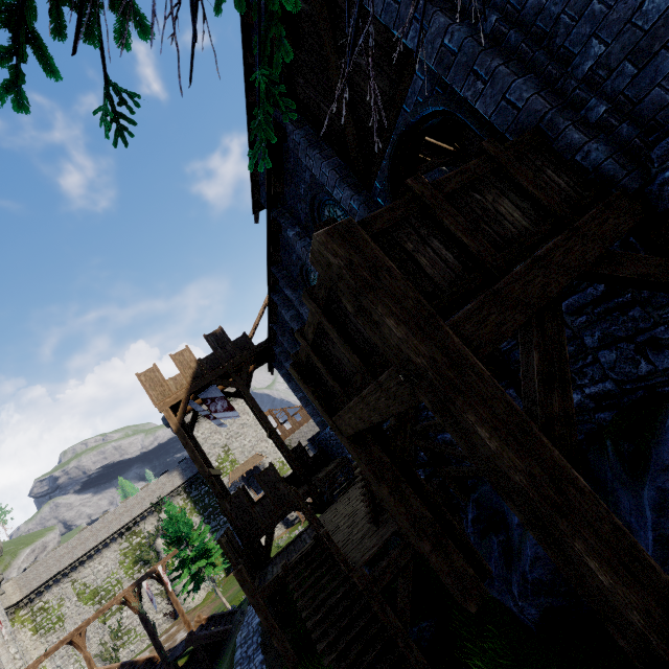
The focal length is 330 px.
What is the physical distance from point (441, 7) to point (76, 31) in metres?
4.13

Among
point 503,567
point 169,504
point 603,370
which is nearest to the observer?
point 603,370

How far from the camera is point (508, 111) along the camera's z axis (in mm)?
3586

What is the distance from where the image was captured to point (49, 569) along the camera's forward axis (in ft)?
138

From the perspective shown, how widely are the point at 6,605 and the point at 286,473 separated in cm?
3465

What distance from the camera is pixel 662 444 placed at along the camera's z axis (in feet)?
12.1

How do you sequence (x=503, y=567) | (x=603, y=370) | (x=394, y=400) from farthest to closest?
(x=503, y=567), (x=603, y=370), (x=394, y=400)

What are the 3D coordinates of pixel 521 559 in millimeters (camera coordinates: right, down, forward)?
(2926, 3533, 5246)

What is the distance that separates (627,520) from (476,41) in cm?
564

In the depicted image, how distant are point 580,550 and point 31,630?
63.3m

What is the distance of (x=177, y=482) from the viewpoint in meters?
47.9

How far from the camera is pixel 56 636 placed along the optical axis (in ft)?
132

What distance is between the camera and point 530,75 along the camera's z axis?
11.5 ft

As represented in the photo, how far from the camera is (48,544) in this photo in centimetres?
7600

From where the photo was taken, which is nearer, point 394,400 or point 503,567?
point 394,400

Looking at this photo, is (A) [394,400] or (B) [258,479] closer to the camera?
(A) [394,400]

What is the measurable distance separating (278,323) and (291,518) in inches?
1537

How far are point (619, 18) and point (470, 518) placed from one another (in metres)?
7.67

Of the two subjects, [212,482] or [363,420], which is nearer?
[363,420]

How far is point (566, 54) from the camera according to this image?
10.9 ft

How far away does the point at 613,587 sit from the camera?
177 cm

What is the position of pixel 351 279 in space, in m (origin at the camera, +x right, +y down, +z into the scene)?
(0.11, -0.36, 2.22)

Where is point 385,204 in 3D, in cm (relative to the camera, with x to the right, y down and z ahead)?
(96, -246, 632)
